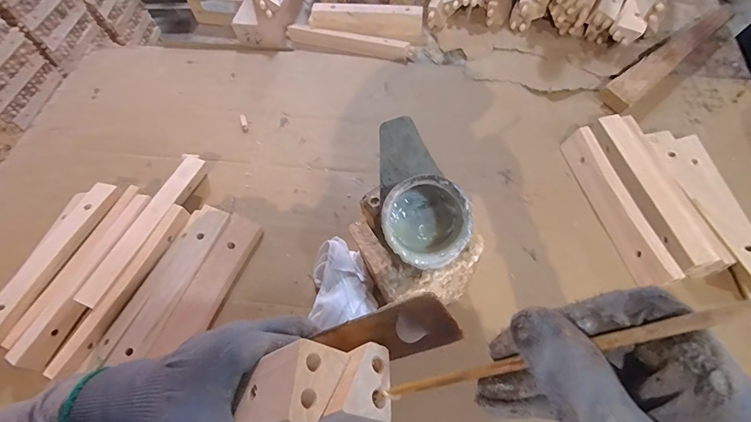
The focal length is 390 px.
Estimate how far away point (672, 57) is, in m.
0.67
